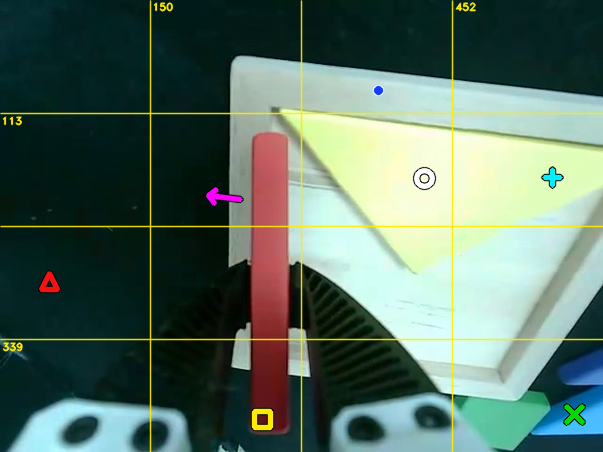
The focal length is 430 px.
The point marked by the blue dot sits 110 millimeters from the camera.
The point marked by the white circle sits 123 millimeters from the camera.
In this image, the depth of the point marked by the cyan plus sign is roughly 121 millimeters.
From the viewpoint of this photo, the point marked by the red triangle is 160 millimeters away.
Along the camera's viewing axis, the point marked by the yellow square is 108 millimeters out.
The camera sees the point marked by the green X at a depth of 178 millimeters.
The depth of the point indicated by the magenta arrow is 136 millimeters.
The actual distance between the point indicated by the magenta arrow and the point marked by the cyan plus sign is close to 101 millimeters.
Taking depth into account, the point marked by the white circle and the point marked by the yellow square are 78 millimeters apart.
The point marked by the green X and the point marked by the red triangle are 217 millimeters apart.
